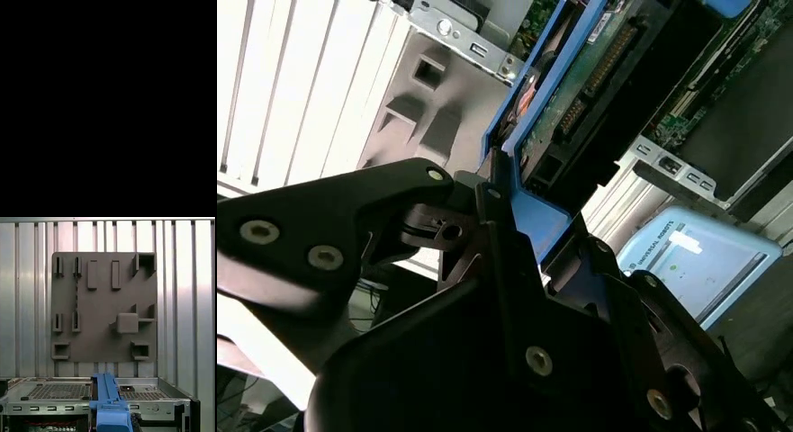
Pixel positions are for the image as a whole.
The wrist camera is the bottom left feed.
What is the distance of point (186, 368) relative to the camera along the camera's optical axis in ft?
1.523

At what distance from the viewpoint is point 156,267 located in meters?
0.427

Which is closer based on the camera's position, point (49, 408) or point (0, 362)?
point (49, 408)

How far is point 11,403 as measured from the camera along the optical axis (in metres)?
0.276

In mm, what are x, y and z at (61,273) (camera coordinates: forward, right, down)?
(433, -87, -97)

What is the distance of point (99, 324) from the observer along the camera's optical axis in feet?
1.471

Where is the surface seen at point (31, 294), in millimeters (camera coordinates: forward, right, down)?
(453, -153, -61)

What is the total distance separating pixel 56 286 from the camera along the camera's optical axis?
44.9 cm

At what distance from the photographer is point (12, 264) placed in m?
0.454

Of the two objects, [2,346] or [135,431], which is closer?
[135,431]

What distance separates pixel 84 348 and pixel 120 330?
5.89 inches

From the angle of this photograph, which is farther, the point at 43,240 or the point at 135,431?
the point at 43,240

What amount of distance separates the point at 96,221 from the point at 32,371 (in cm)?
32.9

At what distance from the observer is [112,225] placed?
0.474 meters

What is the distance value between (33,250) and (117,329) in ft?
0.873

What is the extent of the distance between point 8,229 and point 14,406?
357 mm

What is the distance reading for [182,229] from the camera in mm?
477

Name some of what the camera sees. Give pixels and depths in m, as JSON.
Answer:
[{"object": "bracket", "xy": [108, 415], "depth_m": 0.129}, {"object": "plate", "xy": [102, 304], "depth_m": 0.450}]
